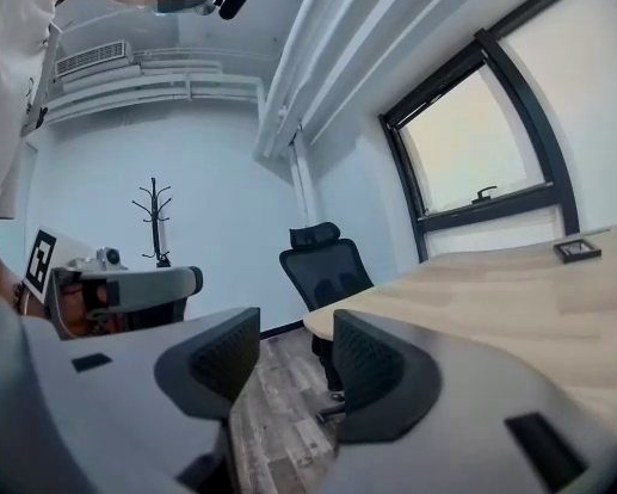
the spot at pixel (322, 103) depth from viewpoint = 1.17 m
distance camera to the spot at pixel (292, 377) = 1.19 m
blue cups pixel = blue cups not found
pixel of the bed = not found
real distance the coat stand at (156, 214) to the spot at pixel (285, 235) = 1.28 m
